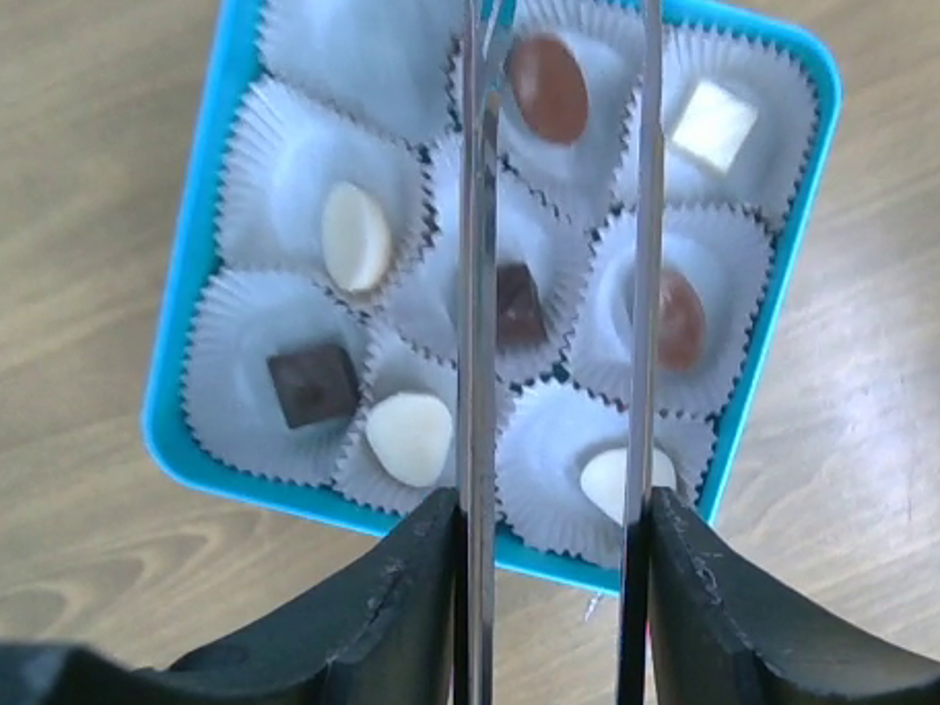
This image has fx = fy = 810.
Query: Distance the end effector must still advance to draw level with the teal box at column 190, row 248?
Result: 0.120 meters
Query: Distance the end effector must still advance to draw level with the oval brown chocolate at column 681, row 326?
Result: 0.122 meters
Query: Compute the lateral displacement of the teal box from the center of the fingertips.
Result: left by 0.115 meters
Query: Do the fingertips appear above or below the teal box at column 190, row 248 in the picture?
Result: below
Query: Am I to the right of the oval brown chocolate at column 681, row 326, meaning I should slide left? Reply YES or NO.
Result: NO
